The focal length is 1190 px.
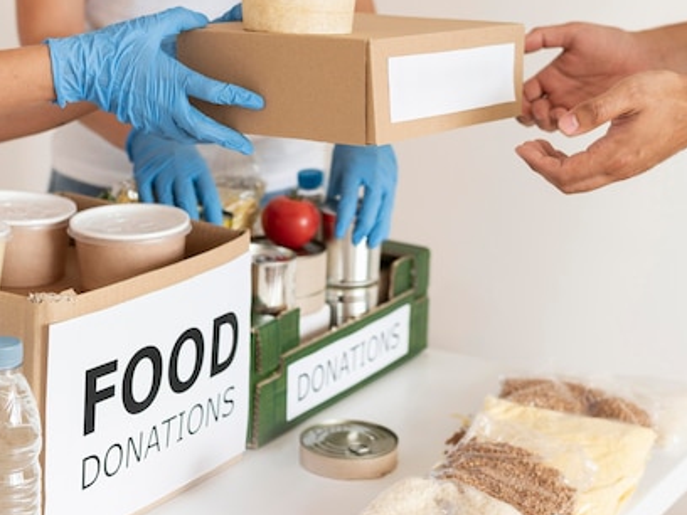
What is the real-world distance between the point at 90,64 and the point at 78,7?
22.8 inches

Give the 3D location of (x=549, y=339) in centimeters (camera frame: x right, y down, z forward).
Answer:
(49, 19, 282)

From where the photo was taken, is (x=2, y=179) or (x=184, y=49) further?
(x=2, y=179)

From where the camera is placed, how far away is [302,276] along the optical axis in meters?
1.56

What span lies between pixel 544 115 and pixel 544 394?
1.47 feet

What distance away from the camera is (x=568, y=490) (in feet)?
4.25

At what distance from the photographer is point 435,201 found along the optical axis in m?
2.91

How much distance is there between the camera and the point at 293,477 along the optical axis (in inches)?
56.3

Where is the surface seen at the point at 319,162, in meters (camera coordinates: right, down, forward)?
(-0.05, -0.18, 2.24)

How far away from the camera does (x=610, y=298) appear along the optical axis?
2700 millimetres

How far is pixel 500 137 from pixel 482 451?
1510 millimetres

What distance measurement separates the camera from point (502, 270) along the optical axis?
2846mm

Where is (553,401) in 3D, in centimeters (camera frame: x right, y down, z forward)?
(27, 18, 152)

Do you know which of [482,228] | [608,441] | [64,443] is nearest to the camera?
[64,443]

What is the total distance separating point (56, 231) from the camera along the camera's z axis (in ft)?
4.59

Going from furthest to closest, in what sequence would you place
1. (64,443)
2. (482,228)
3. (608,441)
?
(482,228) > (608,441) > (64,443)

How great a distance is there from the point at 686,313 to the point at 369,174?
1119mm

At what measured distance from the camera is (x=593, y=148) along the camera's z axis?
1435mm

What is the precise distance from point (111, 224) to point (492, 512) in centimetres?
54

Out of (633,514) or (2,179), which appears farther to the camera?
(2,179)

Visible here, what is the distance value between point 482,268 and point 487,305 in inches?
3.6

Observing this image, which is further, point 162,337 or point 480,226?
point 480,226

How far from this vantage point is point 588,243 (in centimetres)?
270
